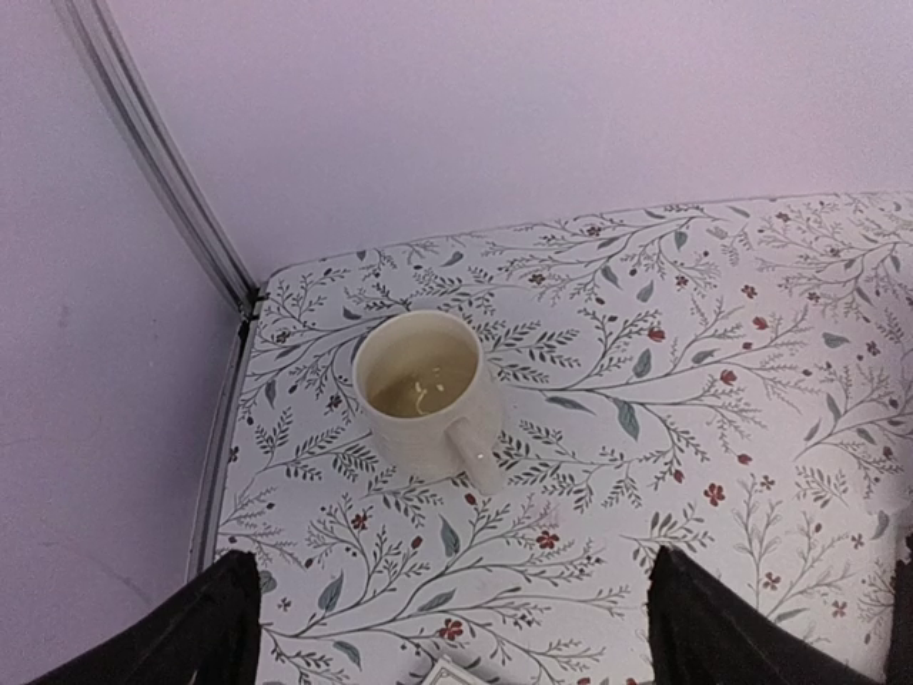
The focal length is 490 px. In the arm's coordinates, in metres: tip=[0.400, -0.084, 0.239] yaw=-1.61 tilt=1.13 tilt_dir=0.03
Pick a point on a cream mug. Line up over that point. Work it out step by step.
Cream mug: at (420, 357)
Spot straight below the gripper: (506, 641)
Offset right in the image ~ -0.054 m
Offset up in the image ~ 0.204 m
Image right, in the arm's axes = (cos(yaw), sin(yaw)) = (cos(-1.61), sin(-1.61)) = (-0.039, -0.999)
Image up, in the arm's axes = (-sin(yaw), cos(yaw)) = (0.999, -0.039)
Move = offset right * image right + offset up * image up = -0.054 * (-0.039, -0.999) + 0.204 * (0.999, -0.039) = (0.206, 0.046) m
Goal = tip + move = (0.400, -0.084) + (0.206, 0.046) = (0.606, -0.038) m
Length of the move = sqrt(0.206**2 + 0.046**2) = 0.211 m
Already lined up (within 0.02 m)? 0.211 >= 0.02, so no
